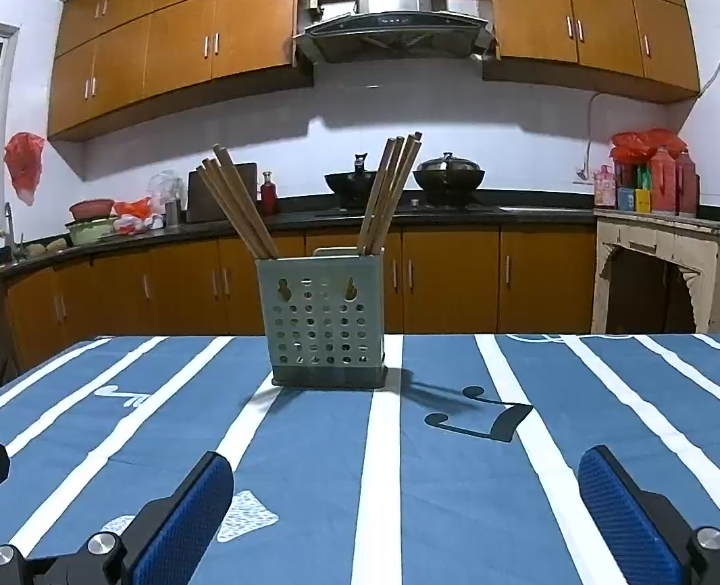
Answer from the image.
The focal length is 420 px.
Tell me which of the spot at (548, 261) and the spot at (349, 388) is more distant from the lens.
The spot at (548, 261)
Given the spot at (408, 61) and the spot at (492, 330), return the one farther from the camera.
The spot at (408, 61)
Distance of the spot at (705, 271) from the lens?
74 cm
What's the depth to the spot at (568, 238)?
151 cm
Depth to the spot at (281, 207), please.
220 cm
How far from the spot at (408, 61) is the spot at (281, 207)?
104 cm
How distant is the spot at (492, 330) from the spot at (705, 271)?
96 cm
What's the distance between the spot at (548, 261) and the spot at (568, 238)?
12 cm
